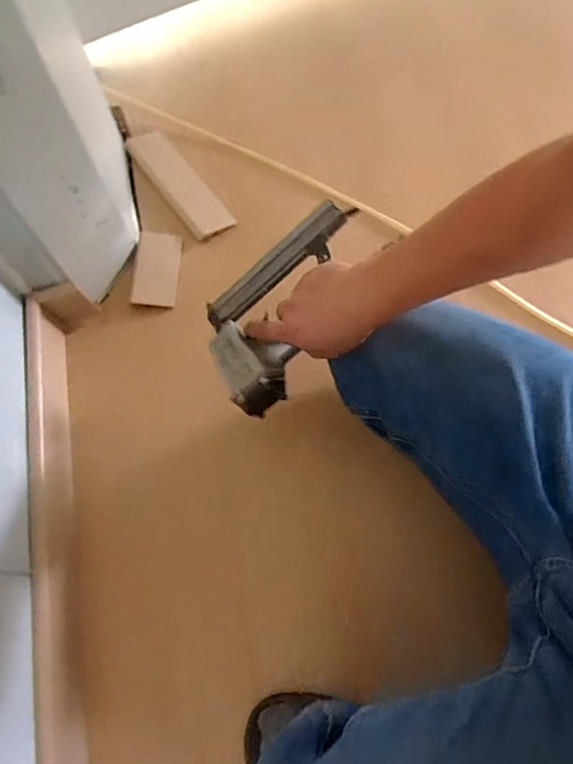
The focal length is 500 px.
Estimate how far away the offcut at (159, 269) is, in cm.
76.9
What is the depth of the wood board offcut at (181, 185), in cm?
83.3
